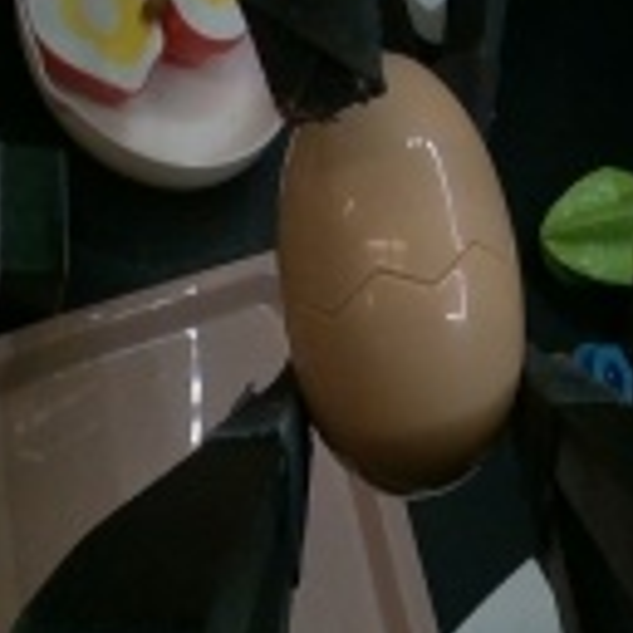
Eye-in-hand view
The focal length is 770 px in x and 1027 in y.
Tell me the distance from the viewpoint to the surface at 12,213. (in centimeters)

Estimated at 24.4 centimeters.

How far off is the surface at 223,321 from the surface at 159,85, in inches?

Best guess: 2.9 inches.

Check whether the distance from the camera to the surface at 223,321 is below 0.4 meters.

yes

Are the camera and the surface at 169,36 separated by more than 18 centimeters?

yes

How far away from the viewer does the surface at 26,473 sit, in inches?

Depth: 10.0 inches.

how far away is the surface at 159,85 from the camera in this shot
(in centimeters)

Close to 30.6 centimeters.

